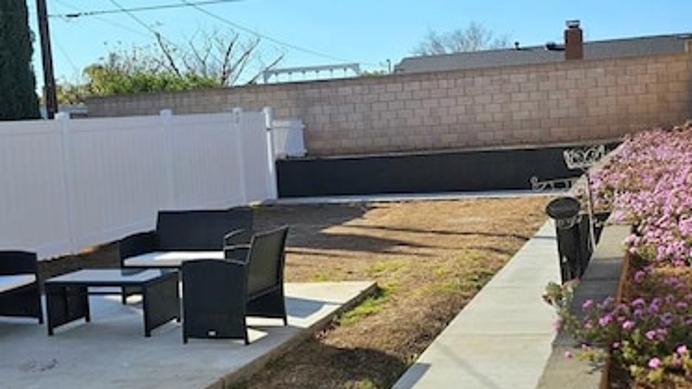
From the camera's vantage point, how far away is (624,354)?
11.1 ft

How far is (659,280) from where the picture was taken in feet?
15.1

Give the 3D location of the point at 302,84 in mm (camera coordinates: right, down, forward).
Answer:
(-1091, -2798, 22270)

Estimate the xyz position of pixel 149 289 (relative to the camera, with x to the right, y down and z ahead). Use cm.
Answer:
(-147, 71, 672)

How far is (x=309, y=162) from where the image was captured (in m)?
20.1

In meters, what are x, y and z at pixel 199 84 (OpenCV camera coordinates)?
(-6.34, -4.81, 38.74)

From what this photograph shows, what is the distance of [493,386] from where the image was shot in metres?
5.09

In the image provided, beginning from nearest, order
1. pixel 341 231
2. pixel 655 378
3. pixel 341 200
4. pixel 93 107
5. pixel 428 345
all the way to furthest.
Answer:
pixel 655 378 → pixel 428 345 → pixel 341 231 → pixel 341 200 → pixel 93 107

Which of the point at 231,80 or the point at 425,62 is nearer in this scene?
the point at 425,62

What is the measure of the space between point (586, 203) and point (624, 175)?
1.25 metres

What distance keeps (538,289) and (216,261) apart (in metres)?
3.00

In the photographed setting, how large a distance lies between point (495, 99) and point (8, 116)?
10900 mm

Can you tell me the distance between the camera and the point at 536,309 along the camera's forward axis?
22.8 ft

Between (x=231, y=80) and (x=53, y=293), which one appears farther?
(x=231, y=80)

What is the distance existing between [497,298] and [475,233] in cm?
476

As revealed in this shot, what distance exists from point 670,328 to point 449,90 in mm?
18137

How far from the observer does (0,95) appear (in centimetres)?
1909

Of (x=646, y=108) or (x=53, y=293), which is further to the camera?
(x=646, y=108)

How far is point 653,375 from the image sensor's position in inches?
123

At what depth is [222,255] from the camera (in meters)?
8.18

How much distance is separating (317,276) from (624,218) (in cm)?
384

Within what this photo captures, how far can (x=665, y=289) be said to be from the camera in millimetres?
4336

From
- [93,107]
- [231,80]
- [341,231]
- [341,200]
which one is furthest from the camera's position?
[231,80]
